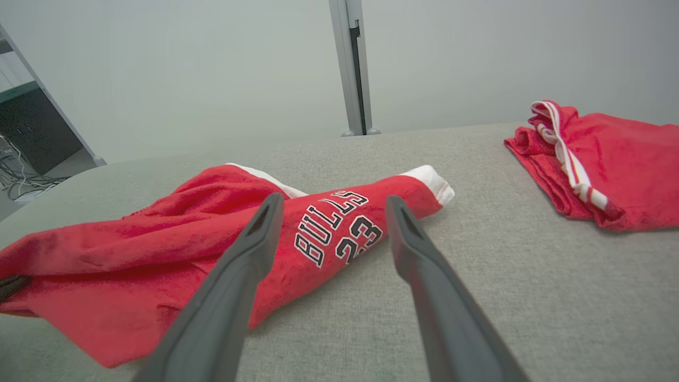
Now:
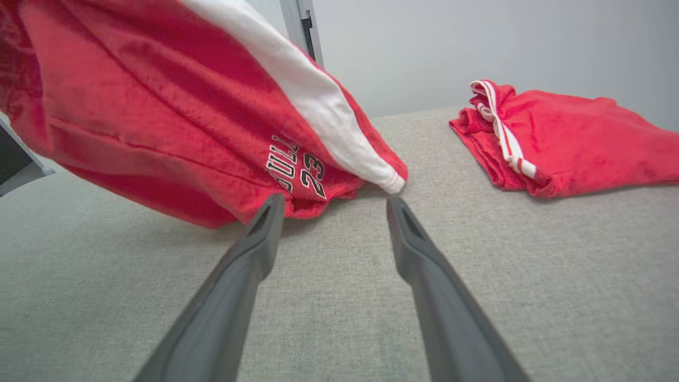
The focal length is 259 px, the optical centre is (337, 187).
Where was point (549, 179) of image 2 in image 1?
[622, 212]
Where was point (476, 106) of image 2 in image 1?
[536, 126]
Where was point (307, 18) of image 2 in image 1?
[356, 27]
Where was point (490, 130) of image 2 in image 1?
[551, 153]
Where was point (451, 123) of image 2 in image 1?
[506, 142]
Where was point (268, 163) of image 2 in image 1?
moved
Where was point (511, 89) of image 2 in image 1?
[575, 111]
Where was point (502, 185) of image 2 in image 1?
[567, 214]
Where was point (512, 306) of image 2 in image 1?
[582, 343]
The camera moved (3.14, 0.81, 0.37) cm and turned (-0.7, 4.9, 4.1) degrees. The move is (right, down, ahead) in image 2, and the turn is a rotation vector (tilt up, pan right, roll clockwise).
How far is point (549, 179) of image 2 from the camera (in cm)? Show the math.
In image 1: (622, 212)
Lens distortion: too large to triangulate
Depth ≈ 19.2 cm
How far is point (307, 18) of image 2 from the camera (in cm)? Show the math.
In image 1: (356, 27)
Lens distortion: small
Without the rotation = (356, 27) rotated by (0.7, -4.9, -4.1) degrees = (322, 23)
Shift in x = 322 - 307 = 15 px
Pixels from centre = 322 - 337 = -15 px
Depth = (focal length × move right - pixels from centre × move ahead) / shift = (259 × 3.14 - (-15) × 0.37) / 15 = (813.26 - (-5.55)) / 15 = 818.81 / 15 = 54.6 cm
